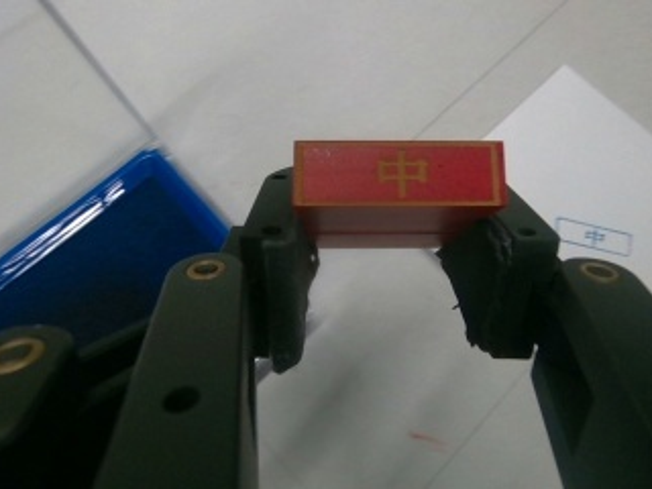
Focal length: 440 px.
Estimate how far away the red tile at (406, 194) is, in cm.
7.8
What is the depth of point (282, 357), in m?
0.09
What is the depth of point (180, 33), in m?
0.19
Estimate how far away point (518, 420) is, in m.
0.15
